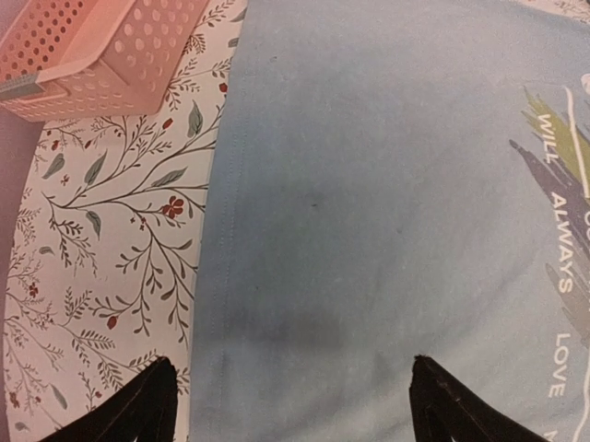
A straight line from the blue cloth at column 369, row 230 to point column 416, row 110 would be 8.8 cm long.
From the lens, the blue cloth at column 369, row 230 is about 17.6 cm away.
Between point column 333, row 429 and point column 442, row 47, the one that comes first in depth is point column 333, row 429.
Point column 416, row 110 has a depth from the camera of 18.9 cm.
